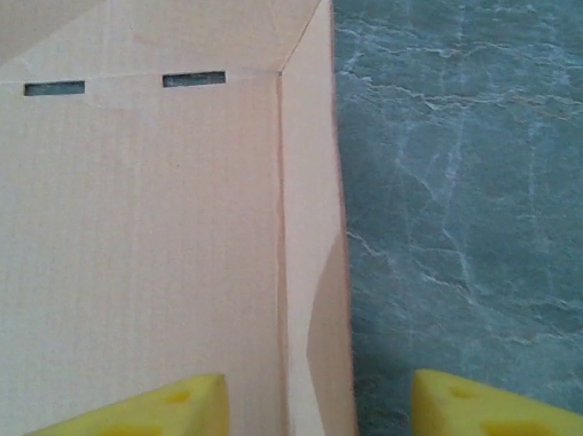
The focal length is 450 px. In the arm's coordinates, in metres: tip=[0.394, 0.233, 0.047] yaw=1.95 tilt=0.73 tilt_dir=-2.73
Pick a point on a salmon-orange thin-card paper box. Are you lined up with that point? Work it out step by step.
Salmon-orange thin-card paper box: pixel (146, 218)
Going straight down, the gripper lands at: (321, 383)
Error right in the image ≈ -0.053 m
Error up in the image ≈ 0.046 m
Image right, in the arm's axes = (cos(yaw), sin(yaw)) = (cos(1.95), sin(1.95)) = (-0.370, 0.929)
Image up, in the arm's axes = (-sin(yaw), cos(yaw)) = (-0.929, -0.370)
Move = error right × image right + error up × image up = -0.053 × (-0.370, 0.929) + 0.046 × (-0.929, -0.370) = (-0.023, -0.066) m
New position = tip + move = (0.394, 0.233) + (-0.023, -0.066) = (0.371, 0.167) m
Length of the move = √((-0.023)² + (-0.066)²) = 0.070 m
Lined up (within 0.02 m)? 0.070 ≥ 0.02, so no
